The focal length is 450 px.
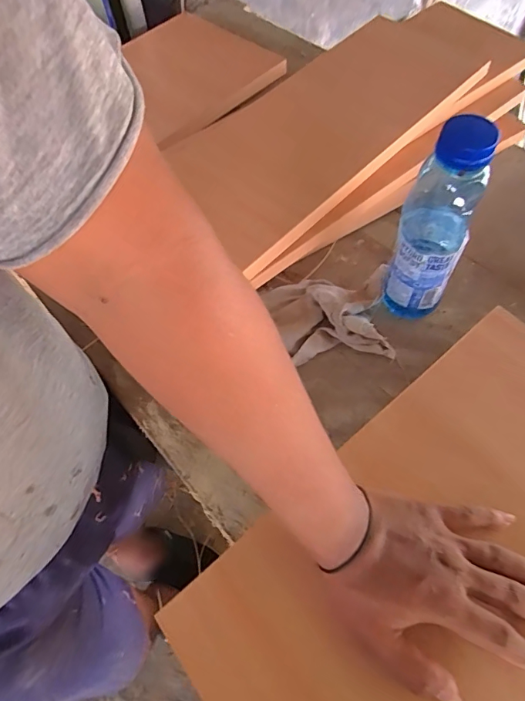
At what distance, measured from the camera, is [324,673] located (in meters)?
0.311

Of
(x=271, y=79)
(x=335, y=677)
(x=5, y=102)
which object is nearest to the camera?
(x=5, y=102)

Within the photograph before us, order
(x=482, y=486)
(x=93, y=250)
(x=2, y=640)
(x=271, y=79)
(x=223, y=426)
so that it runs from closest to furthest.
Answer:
(x=93, y=250) < (x=223, y=426) < (x=482, y=486) < (x=2, y=640) < (x=271, y=79)

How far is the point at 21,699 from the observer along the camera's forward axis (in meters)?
0.473

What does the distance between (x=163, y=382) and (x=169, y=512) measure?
39.62 inches

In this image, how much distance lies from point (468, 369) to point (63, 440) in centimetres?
34.5

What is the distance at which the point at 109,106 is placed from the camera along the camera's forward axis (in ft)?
0.513

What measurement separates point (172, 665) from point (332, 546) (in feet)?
3.056

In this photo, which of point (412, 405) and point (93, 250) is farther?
point (412, 405)

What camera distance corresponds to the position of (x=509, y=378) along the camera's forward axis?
0.407 metres

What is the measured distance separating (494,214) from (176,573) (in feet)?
3.232

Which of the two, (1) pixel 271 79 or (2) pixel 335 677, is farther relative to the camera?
(1) pixel 271 79

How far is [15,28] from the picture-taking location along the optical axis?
0.132m

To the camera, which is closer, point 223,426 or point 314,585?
point 223,426

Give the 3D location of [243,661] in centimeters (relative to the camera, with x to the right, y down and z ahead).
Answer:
(-1.3, 21.0, 31.9)

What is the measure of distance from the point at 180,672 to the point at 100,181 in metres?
1.137

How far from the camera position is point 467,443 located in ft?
1.249

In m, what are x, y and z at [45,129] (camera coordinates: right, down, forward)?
(-0.070, -0.072, 0.144)

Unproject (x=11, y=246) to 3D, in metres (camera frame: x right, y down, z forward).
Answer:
(-0.092, -0.038, 0.166)

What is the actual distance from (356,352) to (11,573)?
1.118 feet

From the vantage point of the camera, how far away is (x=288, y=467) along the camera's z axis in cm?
25.7

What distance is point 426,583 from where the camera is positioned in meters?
0.297

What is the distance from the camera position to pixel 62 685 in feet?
1.665
